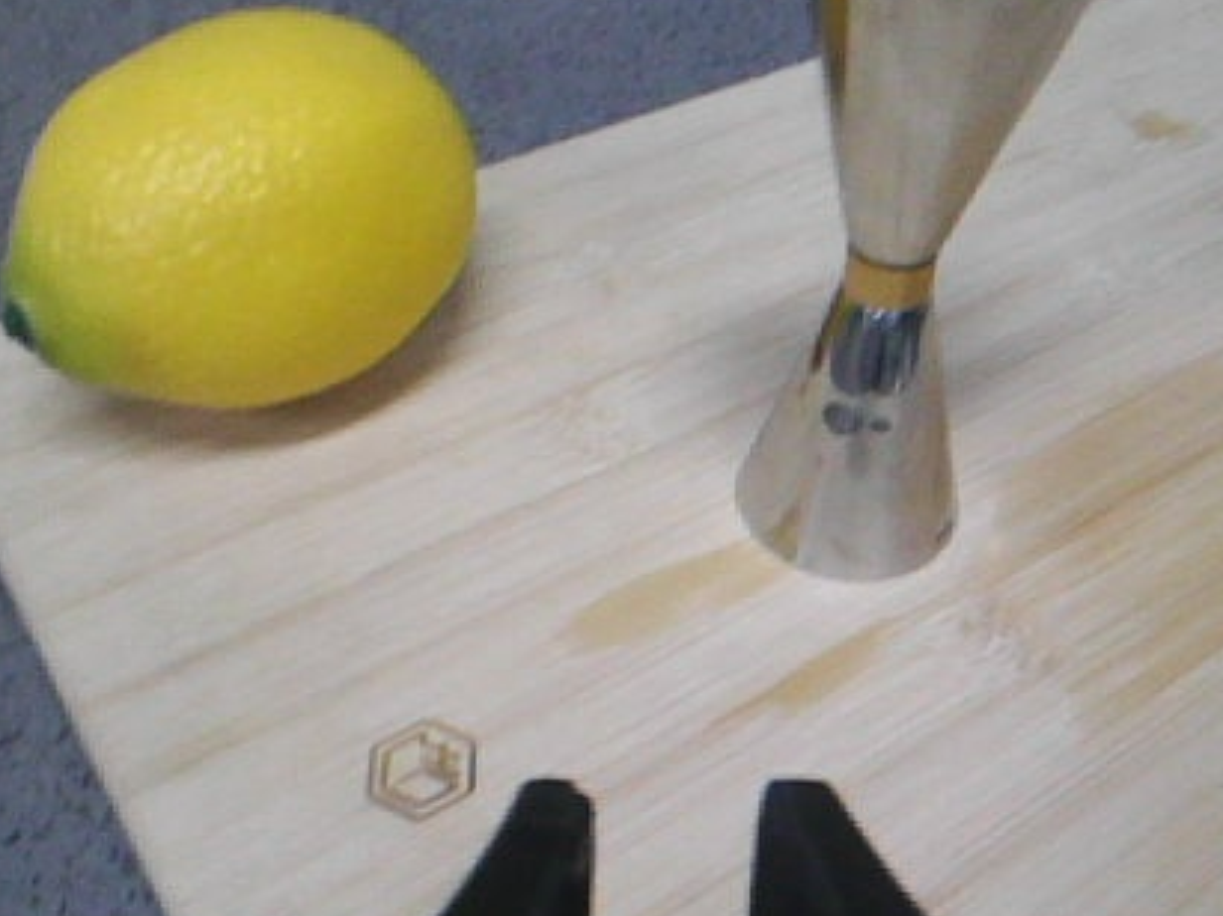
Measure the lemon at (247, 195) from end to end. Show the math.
Actual size ~ 7.1 cm
Endpoints: (206, 406), (285, 9)
Size in pixels = sqrt((285 - 206)**2 + (406 - 9)**2) = 405 px
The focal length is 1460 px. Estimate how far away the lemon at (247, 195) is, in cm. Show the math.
Distance from the camera = focal length * actual size / size in pixels = 1460 * 7.1 / 405 = 25.6 cm
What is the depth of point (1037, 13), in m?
0.185
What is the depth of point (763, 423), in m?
0.286
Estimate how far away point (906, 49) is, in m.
0.190
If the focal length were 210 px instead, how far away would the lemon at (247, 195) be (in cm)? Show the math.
Distance from the camera = focal length * actual size / size in pixels = 210 * 7.1 / 405 = 3.7 cm
